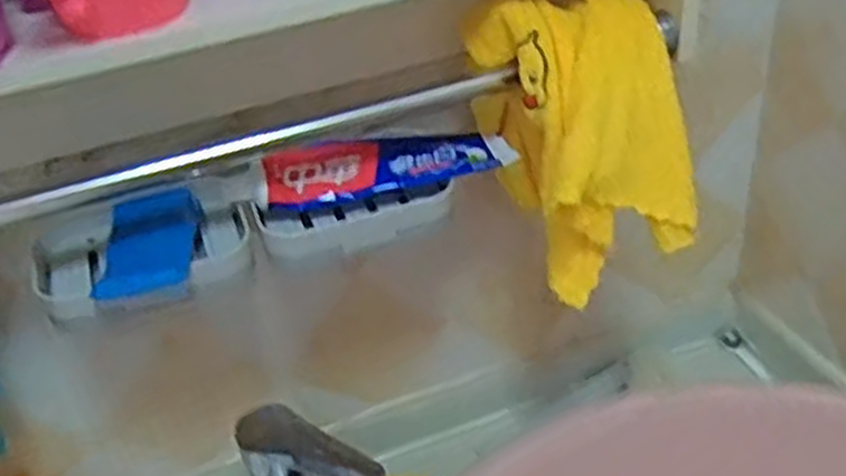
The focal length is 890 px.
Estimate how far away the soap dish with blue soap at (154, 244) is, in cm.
54.5
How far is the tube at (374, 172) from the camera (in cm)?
56.6
